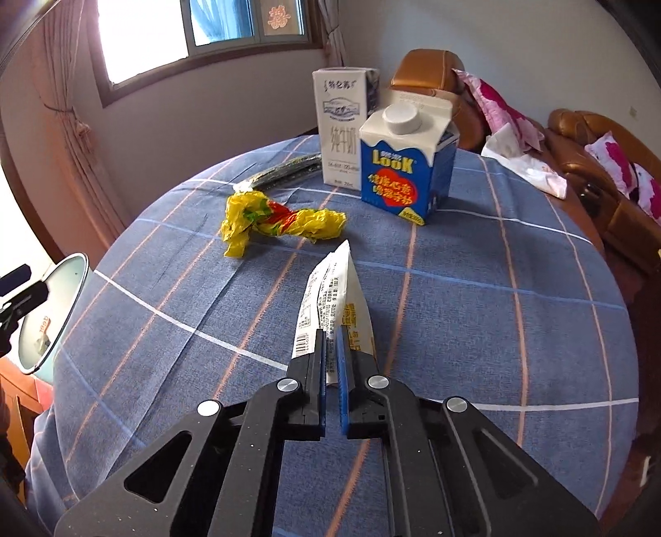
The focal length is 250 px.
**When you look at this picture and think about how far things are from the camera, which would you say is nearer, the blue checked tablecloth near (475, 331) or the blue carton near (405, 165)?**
For the blue checked tablecloth near (475, 331) versus the blue carton near (405, 165), closer to the camera is the blue checked tablecloth.

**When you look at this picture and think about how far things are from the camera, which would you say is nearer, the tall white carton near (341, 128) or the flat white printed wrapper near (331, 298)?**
For the tall white carton near (341, 128) versus the flat white printed wrapper near (331, 298), closer to the camera is the flat white printed wrapper.

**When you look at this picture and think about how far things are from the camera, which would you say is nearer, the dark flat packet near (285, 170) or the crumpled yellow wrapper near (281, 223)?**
For the dark flat packet near (285, 170) versus the crumpled yellow wrapper near (281, 223), closer to the camera is the crumpled yellow wrapper.

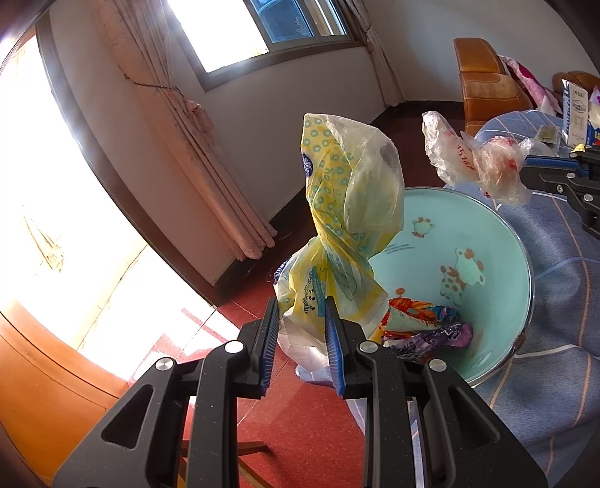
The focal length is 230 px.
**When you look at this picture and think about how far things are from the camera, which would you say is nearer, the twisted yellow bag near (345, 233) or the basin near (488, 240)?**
For the twisted yellow bag near (345, 233) versus the basin near (488, 240), closer to the camera is the twisted yellow bag.

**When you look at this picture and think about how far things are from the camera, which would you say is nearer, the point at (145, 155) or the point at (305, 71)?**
For the point at (145, 155) versus the point at (305, 71), closer to the camera is the point at (145, 155).

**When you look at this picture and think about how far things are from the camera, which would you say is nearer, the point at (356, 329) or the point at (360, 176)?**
For the point at (356, 329) versus the point at (360, 176), closer to the camera is the point at (356, 329).

